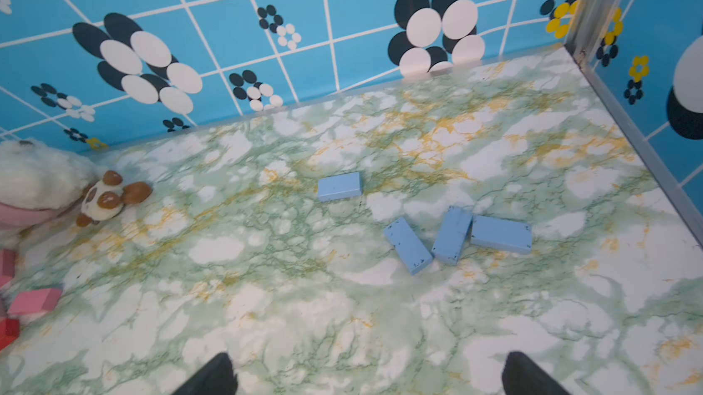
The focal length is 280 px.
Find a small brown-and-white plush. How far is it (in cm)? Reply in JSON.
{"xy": [108, 196], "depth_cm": 43.8}
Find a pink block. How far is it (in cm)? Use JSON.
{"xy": [33, 302], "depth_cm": 38.9}
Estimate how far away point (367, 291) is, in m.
0.32
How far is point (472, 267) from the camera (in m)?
0.31
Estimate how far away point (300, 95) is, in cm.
54.2
